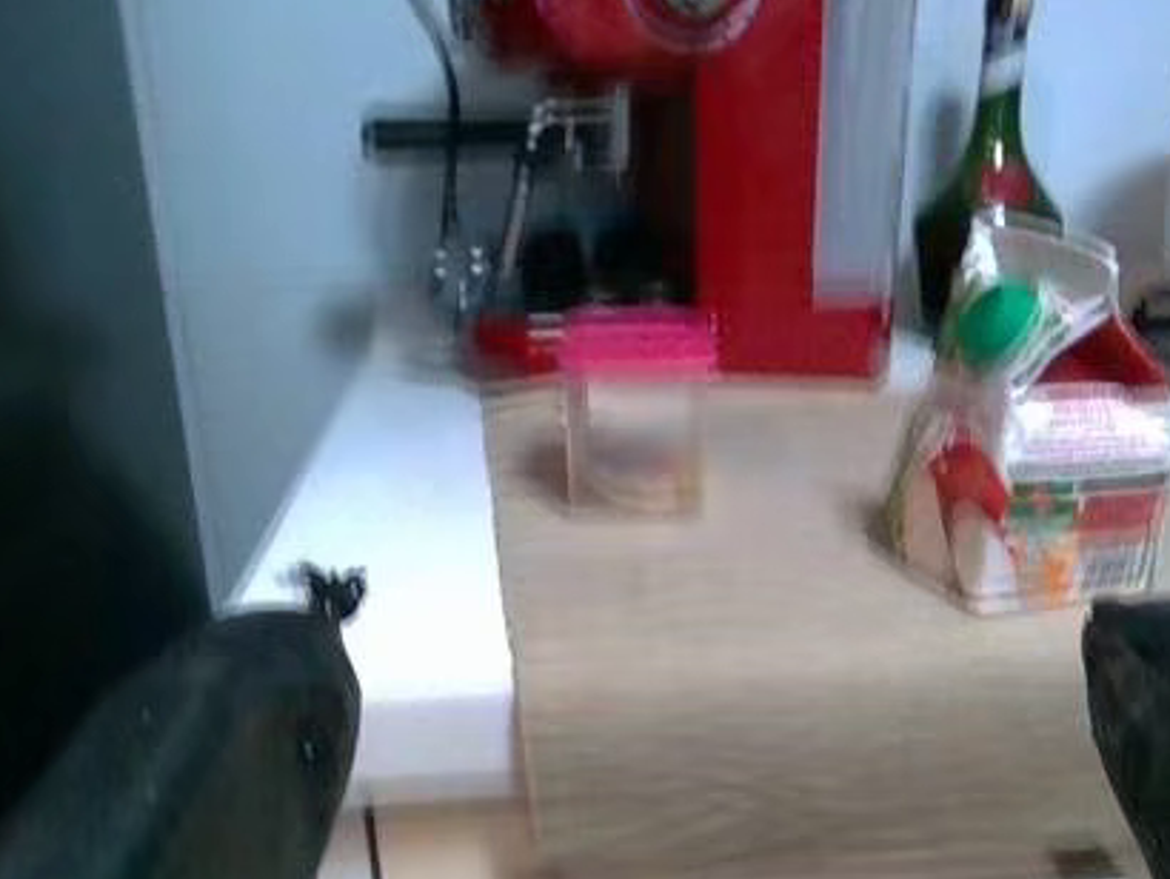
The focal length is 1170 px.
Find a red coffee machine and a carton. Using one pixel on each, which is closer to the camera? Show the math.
Red coffee machine: at (689, 118), depth ≈ 64.5 cm
Carton: at (1028, 466), depth ≈ 35.4 cm
Comparison: 35.4 < 64.5
Closer: carton
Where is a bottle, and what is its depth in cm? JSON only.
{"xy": [994, 107], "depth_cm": 76.5}
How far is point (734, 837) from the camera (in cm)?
37.9
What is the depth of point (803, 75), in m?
0.628
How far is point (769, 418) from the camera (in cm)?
63.8
